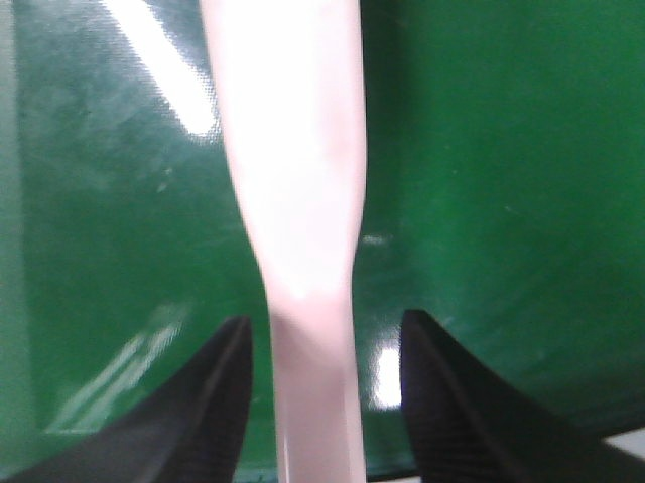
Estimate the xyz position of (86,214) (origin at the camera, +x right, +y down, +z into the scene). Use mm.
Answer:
(-95, -4, 201)

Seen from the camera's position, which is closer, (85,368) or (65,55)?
(65,55)

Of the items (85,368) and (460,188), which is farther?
(85,368)

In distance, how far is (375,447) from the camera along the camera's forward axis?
0.744ft

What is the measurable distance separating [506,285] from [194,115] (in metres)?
0.142

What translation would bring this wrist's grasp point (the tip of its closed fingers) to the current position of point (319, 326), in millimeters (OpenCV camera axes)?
(-1, -2, 17)

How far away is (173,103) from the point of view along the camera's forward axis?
18.9 cm

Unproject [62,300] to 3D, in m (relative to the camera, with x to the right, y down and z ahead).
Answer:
(-0.109, 0.031, 0.210)

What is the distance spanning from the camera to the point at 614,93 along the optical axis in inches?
7.37

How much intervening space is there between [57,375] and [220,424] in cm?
16.5

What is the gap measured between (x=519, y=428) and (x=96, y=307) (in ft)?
0.611

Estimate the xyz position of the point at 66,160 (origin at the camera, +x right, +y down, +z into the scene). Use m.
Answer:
(-0.100, -0.026, 0.196)

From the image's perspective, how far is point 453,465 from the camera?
8.3 centimetres

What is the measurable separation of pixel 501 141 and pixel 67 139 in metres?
0.167

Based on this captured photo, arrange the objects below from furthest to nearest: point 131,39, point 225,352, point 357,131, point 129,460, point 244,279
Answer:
1. point 244,279
2. point 131,39
3. point 357,131
4. point 225,352
5. point 129,460

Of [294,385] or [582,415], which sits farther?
[582,415]

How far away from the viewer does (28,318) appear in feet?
0.696

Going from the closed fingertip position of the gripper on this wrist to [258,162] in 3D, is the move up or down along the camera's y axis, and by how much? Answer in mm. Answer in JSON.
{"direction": "up", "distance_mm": 47}

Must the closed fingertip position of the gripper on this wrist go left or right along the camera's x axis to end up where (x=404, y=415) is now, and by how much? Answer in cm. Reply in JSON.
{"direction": "right", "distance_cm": 1.9}

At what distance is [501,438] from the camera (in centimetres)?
6.8

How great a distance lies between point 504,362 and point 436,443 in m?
0.136

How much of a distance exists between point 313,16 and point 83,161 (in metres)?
0.120

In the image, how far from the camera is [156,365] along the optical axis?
0.217m

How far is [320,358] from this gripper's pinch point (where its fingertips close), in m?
0.019

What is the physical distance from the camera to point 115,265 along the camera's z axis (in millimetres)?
206

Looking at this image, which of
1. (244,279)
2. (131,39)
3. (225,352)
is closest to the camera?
(225,352)

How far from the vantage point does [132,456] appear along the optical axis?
0.064 meters
